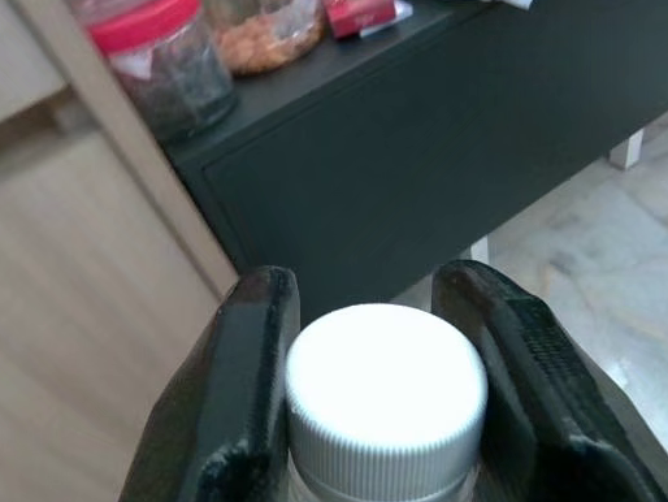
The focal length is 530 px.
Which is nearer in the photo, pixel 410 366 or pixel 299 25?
pixel 410 366

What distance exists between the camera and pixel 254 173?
483 millimetres

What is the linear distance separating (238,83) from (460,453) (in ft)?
1.657

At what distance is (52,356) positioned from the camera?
0.943 ft

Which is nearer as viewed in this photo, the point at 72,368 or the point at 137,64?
the point at 72,368

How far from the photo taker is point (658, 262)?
0.888 meters

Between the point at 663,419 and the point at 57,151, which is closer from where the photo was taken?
the point at 57,151

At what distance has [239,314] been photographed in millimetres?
73

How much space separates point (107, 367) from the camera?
12.27 inches

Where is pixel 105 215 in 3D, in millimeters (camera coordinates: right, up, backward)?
(-113, 18, -258)

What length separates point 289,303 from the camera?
79 millimetres

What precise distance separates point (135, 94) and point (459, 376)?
426 millimetres

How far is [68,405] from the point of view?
31.2 centimetres

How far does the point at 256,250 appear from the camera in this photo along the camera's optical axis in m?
0.528

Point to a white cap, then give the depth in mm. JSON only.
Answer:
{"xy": [386, 399], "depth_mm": 68}

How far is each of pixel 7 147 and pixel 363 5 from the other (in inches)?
15.33

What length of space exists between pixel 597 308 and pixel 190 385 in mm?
916

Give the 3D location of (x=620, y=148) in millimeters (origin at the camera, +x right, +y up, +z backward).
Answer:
(552, 197, -1017)
